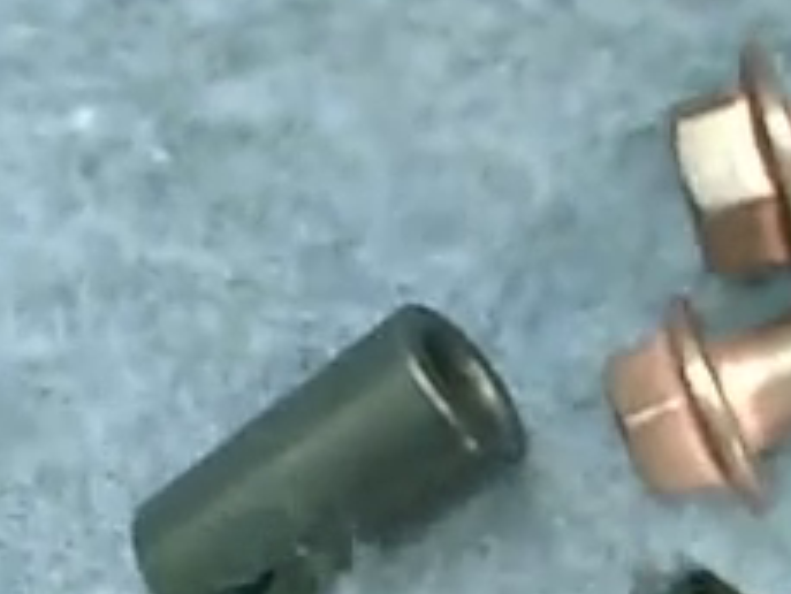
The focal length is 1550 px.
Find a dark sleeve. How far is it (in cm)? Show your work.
Position in the image: (329, 464)
Edge pixels: (269, 410), (367, 540)
Apparent size = √((367 - 269)² + (540 - 410)²) = 163 px
Physical size ≈ 1.5 cm
Depth = focal length × physical size / apparent size = 1550 × 1.5 / 163 = 14.3 cm
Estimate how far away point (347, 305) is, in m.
0.15
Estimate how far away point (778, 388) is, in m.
0.13
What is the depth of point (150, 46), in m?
0.14
